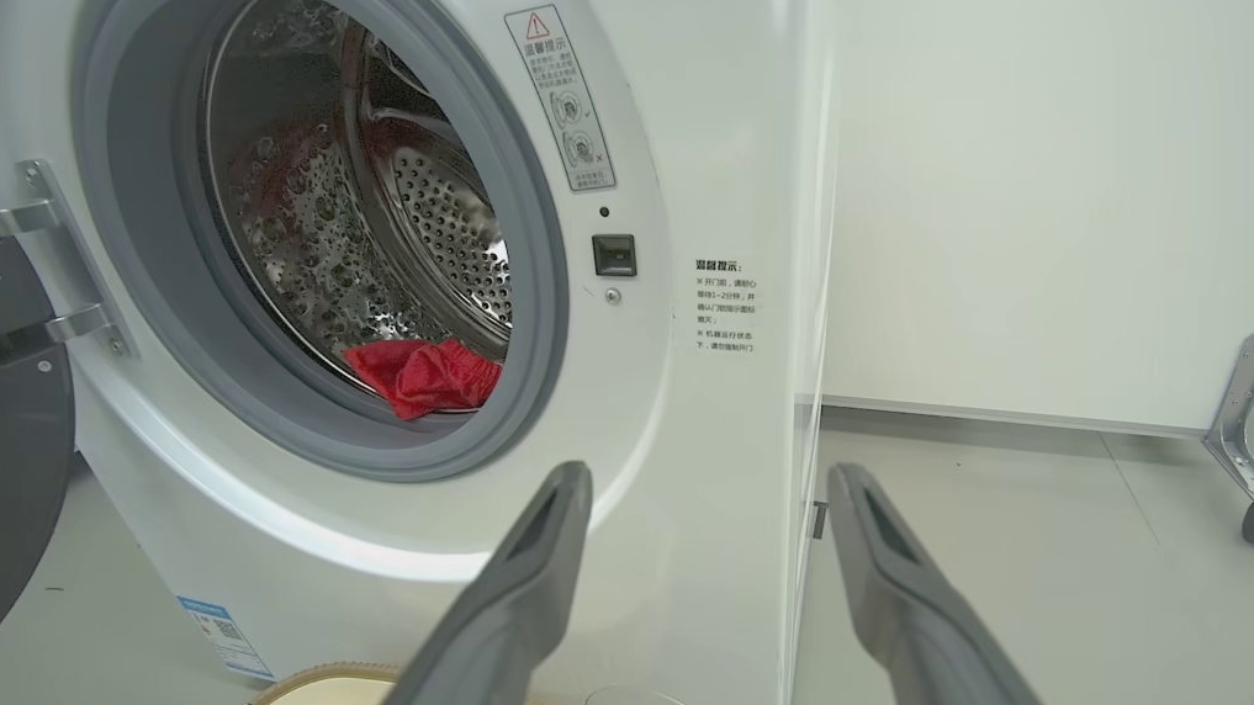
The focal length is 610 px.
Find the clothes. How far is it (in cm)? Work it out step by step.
Location: (428, 377)
Edges: (422, 339), (422, 417)
Apparent span = 417 - 339 = 78 px
Physical span ~ 6.0 cm
Distance = focal length * physical span / apparent span = 610 * 6.0 / 78 = 46.9 cm
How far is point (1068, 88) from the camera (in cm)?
66.5
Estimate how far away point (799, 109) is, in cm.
23.3
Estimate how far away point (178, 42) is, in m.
0.329
